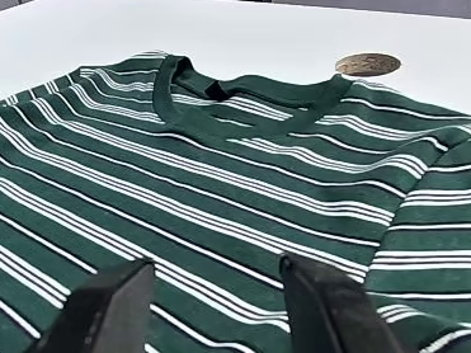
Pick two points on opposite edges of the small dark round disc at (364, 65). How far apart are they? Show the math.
Real span ≈ 4.9 cm
Edge pixels: (335, 65), (400, 65)
Span in pixels = 400 - 335 = 65 px
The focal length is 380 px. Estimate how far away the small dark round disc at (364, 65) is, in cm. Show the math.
Distance from the camera = focal length * real span / span in pixels = 380 * 4.9 / 65 = 28.6 cm
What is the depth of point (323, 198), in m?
0.20
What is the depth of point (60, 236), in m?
0.21
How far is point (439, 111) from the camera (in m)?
0.24
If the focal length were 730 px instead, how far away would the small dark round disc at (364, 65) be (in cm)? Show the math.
Distance from the camera = focal length * real span / span in pixels = 730 * 4.9 / 65 = 55.0 cm
